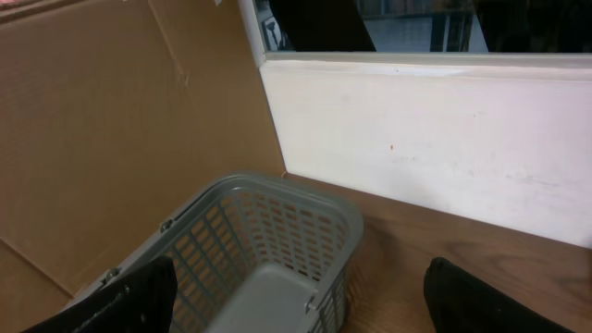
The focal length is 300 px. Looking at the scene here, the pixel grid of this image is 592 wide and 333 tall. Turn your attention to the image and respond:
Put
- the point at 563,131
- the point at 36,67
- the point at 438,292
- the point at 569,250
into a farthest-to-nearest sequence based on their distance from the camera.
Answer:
1. the point at 569,250
2. the point at 563,131
3. the point at 36,67
4. the point at 438,292

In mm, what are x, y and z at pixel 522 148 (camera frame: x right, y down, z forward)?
(425, -35, 565)

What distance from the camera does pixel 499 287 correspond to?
0.584 meters

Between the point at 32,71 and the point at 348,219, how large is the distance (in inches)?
19.15

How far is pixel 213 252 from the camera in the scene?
0.570 metres

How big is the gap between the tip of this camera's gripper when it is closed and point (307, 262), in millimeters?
528

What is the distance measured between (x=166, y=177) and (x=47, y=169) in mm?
202

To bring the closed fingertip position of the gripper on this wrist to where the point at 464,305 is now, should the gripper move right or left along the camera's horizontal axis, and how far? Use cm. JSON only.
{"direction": "right", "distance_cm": 4.1}

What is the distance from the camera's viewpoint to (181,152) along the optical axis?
0.640 metres

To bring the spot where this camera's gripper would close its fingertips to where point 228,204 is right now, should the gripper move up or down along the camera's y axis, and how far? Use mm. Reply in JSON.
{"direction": "down", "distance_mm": 39}

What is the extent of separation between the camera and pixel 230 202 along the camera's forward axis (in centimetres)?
57.6

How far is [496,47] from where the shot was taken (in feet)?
1.761

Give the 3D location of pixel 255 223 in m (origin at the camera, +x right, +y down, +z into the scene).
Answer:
(-0.088, 0.115, 0.615)

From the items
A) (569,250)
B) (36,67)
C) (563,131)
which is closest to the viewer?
(36,67)

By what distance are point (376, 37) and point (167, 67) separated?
0.426 metres

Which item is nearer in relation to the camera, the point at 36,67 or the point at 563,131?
the point at 36,67

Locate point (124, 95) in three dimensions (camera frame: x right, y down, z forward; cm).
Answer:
(-30.4, -12.4, 51.9)

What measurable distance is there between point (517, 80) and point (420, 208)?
0.378 meters

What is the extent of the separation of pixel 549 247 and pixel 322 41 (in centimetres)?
66.7

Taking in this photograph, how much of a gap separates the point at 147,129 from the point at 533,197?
0.781 m

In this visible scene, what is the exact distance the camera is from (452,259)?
64.9cm

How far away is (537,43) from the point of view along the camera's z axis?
504 mm

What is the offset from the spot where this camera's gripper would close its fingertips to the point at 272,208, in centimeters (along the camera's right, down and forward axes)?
(-4.8, 4.4, 46.7)

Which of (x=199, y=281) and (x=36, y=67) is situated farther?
(x=199, y=281)

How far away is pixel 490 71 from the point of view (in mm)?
520

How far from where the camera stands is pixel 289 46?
750mm

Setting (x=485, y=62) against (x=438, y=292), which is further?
(x=485, y=62)
